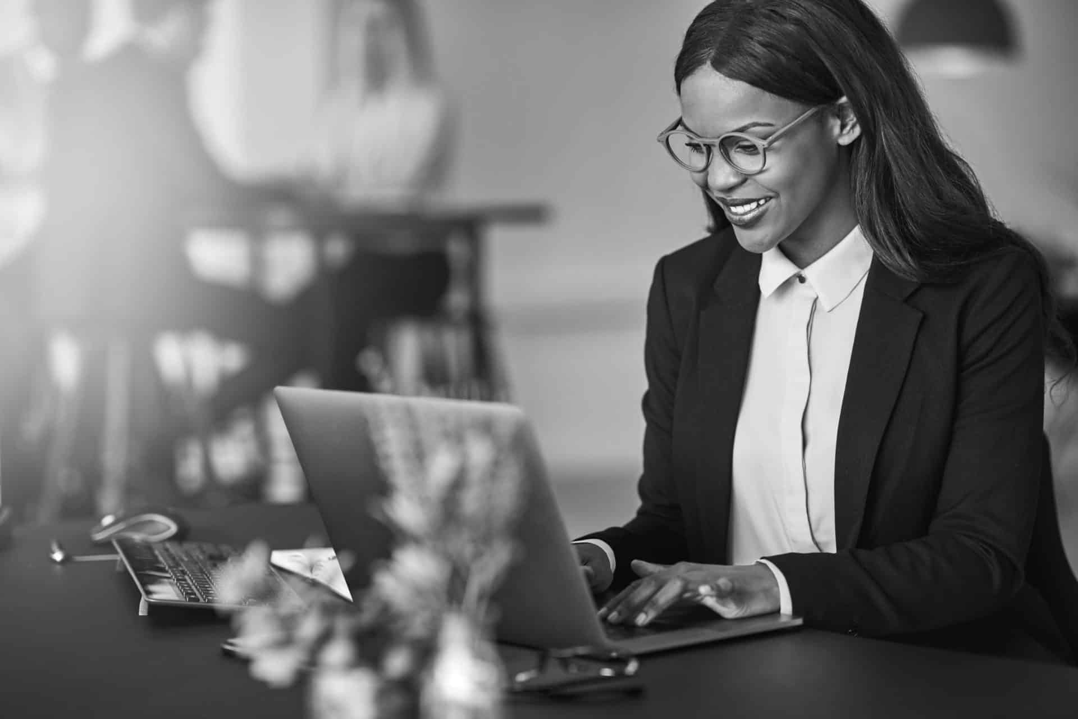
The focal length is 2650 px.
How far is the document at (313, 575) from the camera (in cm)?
269.8
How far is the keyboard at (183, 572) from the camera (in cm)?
268.0
